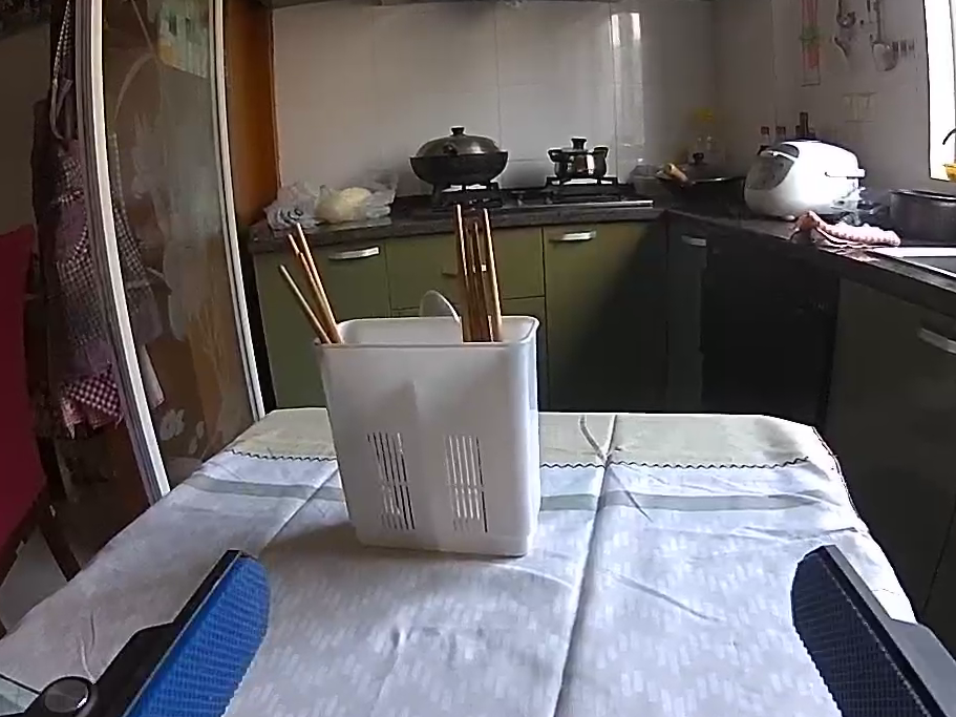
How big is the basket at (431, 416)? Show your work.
Real size ~ 16.3 cm
Opposite edges: (427, 318), (430, 549)
Apparent size = sqrt((430 - 427)**2 + (549 - 318)**2) = 231 px
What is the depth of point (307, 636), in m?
0.366
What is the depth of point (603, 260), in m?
1.951
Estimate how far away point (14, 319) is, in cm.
99.5
